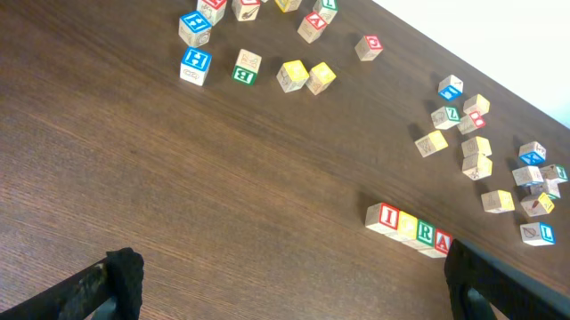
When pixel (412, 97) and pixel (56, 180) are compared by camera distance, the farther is pixel (412, 97).
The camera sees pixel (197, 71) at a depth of 0.348 metres.
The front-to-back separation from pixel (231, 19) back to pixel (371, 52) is 0.068 metres.
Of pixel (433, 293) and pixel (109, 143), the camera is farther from pixel (433, 293).
